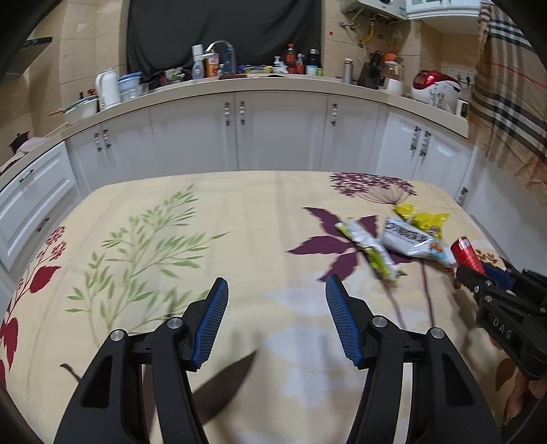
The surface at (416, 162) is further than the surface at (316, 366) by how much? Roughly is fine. How much farther the surface at (416, 162) is than the surface at (316, 366) from the camera: 63 cm.
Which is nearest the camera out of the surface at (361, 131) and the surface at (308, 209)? The nearer to the camera, of the surface at (361, 131) and the surface at (308, 209), is the surface at (308, 209).
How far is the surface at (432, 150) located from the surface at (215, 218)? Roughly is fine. The actual distance between the surface at (432, 150) and the surface at (215, 218) is close to 86 cm.
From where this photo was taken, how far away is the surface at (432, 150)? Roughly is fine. The camera is separated from the surface at (432, 150) by 63 cm.
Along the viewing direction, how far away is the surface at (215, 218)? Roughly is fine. The z-distance from the camera to the surface at (215, 218) is 25 cm.
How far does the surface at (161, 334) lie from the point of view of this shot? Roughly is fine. The surface at (161, 334) sits 7 cm from the camera.
